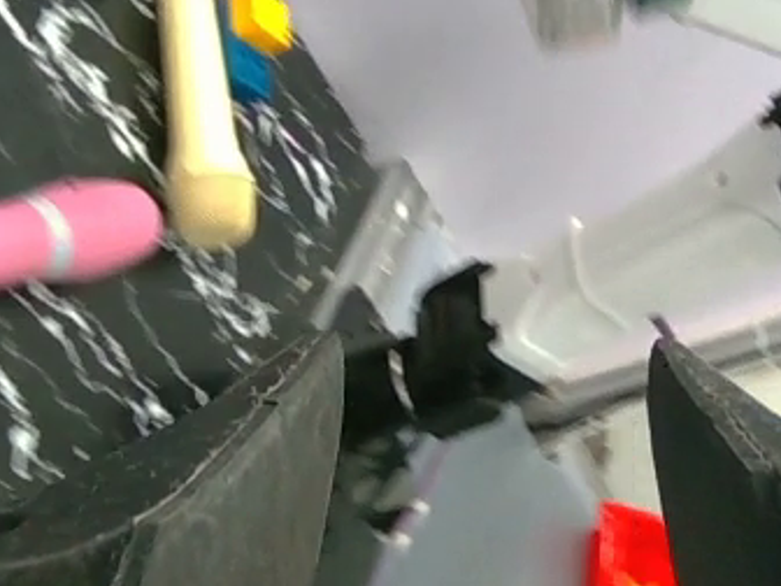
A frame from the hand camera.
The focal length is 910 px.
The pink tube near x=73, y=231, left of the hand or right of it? left
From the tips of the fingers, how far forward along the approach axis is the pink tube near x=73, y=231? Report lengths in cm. 17.5 centimeters
